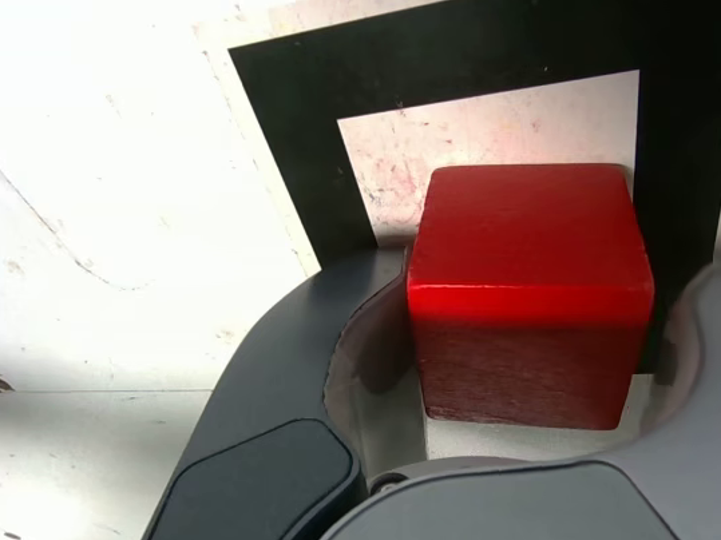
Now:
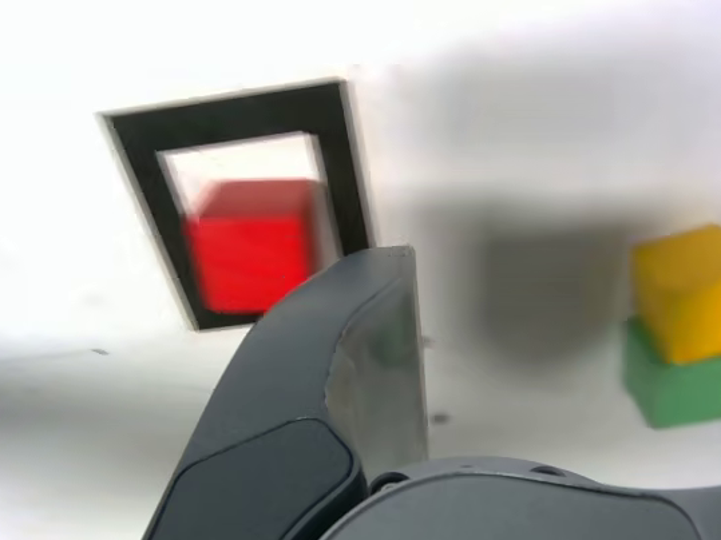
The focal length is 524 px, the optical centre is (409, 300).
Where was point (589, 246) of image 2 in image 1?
out of view
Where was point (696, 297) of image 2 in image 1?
out of view
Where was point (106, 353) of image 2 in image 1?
hidden
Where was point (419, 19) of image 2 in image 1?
out of view
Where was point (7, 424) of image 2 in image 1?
[139, 453]
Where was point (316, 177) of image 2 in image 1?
[635, 161]
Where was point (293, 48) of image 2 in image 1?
out of view
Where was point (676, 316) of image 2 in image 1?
out of view
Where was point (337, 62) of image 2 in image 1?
out of view
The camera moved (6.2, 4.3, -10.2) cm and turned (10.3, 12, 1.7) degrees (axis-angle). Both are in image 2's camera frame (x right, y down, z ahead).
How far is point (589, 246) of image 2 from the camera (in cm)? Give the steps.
Same point in image 1: out of view, so can't triangulate
Depth by eye ≈ 24.2 cm
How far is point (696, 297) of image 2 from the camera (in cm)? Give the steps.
Same point in image 1: out of view, so can't triangulate
Depth by eye ≈ 21.0 cm
